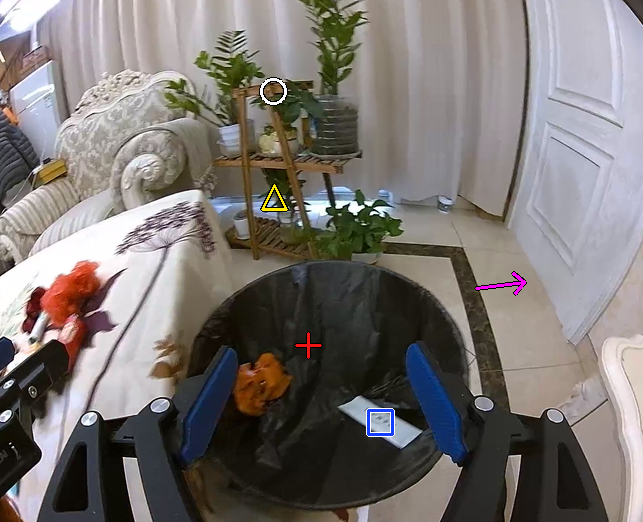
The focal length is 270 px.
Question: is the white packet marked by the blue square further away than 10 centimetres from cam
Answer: Yes.

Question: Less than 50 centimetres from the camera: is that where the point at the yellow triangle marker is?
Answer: No.

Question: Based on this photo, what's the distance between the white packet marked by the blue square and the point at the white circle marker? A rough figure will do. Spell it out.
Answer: Ninety centimetres.

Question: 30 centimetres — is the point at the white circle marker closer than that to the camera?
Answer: No.

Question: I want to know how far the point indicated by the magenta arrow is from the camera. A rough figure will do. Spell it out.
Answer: One hundred four centimetres.

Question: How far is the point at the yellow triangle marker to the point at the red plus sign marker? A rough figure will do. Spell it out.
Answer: Eighty-five centimetres.

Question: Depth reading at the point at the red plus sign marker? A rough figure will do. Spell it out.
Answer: Thirty-one centimetres.

